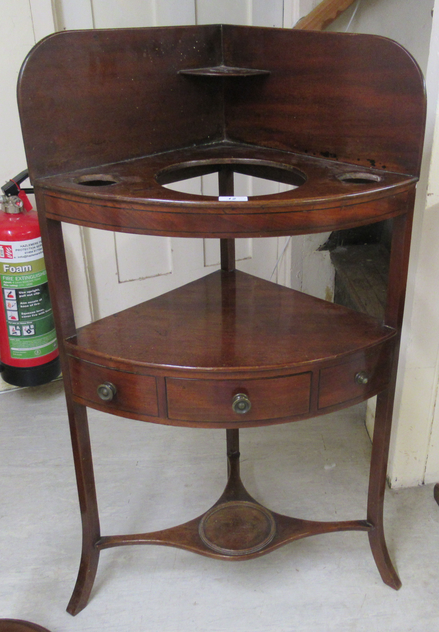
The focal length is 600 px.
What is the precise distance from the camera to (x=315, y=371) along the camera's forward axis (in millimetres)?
1112

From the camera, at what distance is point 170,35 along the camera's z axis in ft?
4.07

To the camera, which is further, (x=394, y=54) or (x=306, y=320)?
(x=306, y=320)

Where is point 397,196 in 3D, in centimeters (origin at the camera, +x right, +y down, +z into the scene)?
(32, -21, 107)

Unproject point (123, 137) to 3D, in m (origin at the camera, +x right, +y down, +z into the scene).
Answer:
(-0.20, -0.36, 1.23)

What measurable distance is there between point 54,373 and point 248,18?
1.49 m

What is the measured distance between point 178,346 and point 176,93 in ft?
1.84

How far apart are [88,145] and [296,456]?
1.16m

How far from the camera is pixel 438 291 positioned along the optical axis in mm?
1545

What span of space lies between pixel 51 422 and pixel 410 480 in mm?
1189

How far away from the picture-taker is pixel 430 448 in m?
1.72

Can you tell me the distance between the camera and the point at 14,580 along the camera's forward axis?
57.8 inches

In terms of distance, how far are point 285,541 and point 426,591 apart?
1.21ft

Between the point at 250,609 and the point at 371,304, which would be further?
the point at 371,304

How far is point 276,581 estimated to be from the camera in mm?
1458

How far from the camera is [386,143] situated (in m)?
1.12

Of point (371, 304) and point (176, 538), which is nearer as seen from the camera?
point (176, 538)

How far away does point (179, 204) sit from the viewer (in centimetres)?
96

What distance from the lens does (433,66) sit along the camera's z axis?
138 centimetres

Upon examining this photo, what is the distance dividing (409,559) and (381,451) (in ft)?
1.22

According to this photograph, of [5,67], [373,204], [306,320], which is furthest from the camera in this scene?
[5,67]

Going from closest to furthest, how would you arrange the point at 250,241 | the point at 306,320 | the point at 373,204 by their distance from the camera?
the point at 373,204
the point at 306,320
the point at 250,241

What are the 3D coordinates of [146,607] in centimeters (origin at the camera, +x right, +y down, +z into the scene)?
(-17, 67, 140)
